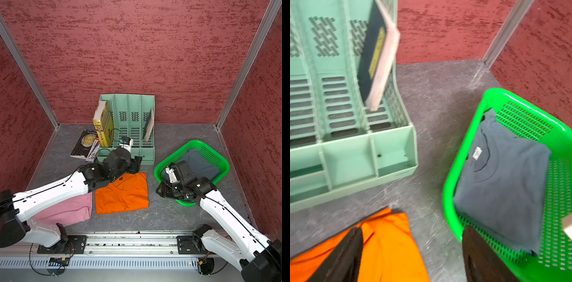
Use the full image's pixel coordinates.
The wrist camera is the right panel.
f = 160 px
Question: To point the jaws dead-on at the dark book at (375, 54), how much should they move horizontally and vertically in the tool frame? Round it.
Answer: left by 0.07 metres, up by 0.08 metres

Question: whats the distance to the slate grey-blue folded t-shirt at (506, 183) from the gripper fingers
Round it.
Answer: 0.36 metres

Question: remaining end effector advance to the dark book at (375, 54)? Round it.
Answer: 0.31 metres

